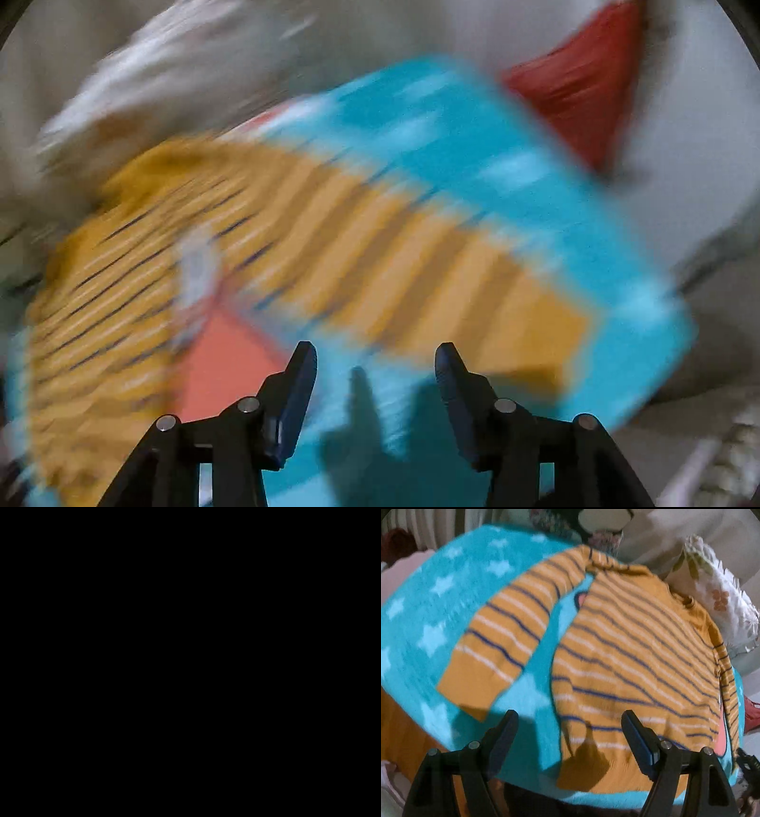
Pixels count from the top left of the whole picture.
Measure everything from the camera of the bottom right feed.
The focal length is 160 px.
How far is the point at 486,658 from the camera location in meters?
0.156

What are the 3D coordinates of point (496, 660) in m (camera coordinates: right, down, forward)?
(-0.080, -0.003, 0.160)

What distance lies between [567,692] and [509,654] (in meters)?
0.076

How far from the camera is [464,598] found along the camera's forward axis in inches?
7.59

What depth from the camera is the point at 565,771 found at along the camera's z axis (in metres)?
0.140

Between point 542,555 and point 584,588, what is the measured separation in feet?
0.423

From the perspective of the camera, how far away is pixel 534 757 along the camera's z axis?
0.144 metres

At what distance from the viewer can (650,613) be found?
26.0 centimetres

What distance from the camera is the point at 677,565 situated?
30.7cm

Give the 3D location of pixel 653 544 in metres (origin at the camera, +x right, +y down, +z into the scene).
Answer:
(0.230, -0.334, 0.310)

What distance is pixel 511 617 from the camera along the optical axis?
7.07 inches

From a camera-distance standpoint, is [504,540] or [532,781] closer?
[532,781]

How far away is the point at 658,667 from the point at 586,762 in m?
0.183

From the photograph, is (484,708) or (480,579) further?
(480,579)

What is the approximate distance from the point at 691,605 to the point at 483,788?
1.758ft

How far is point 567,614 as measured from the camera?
231 mm
